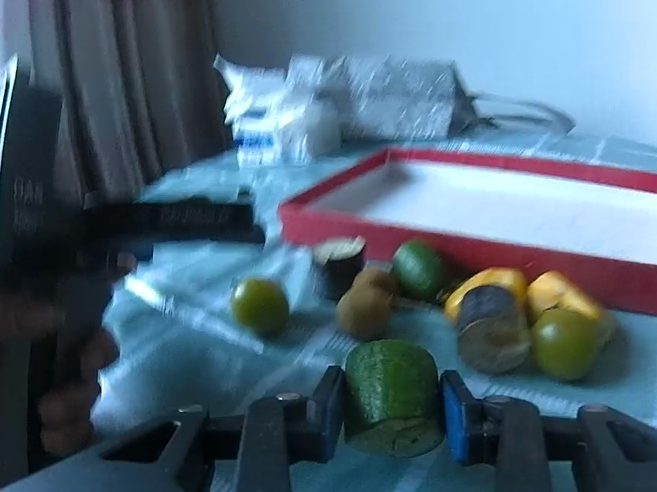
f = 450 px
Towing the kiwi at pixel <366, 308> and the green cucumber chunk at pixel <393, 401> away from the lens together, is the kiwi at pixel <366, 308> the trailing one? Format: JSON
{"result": "no"}

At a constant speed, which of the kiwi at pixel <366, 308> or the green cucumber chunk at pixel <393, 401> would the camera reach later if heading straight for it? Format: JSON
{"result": "the kiwi"}

